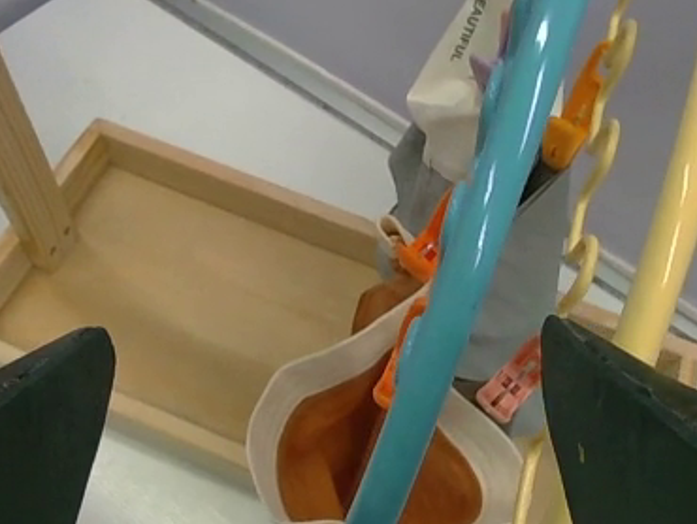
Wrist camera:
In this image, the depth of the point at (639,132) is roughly 61.7 cm.
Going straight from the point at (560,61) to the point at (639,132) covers 49.7 cm.
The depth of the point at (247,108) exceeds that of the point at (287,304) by 12.1 cm.
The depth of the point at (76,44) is 79.6 cm.
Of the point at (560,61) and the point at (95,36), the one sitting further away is the point at (95,36).
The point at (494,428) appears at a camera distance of 32.1 cm.
